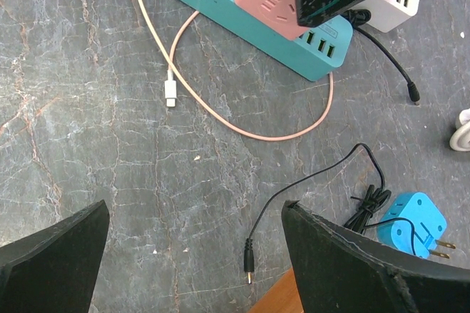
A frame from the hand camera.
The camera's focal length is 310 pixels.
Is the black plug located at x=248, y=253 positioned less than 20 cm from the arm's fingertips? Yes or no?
yes

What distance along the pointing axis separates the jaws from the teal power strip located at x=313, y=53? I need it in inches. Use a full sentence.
The approach depth from the fingertips to the teal power strip located at x=313, y=53 is about 6.1 in.

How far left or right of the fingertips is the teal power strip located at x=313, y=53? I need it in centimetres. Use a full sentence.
To line the gripper up with the teal power strip located at x=313, y=53, it needs to move 9.7 cm right.

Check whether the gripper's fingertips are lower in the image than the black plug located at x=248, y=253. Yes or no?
No.

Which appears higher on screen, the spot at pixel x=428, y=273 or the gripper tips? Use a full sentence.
In the camera image, the gripper tips appear higher than the spot at pixel x=428, y=273.

